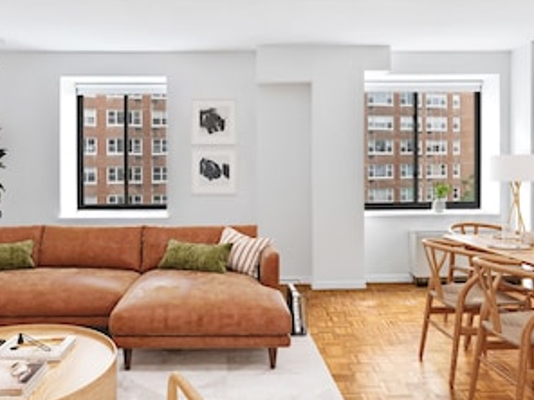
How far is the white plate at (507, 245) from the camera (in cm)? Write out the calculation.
Opposite edges: (489, 243), (530, 246)
Actual size ≈ 27.4 cm
Size in the image = √((530 − 489)² + (246 − 243)²) = 41 px
Focal length ≈ 560 px
Depth = focal length × actual size / size in the image = 560 × 27.4 / 41 = 374.2 cm
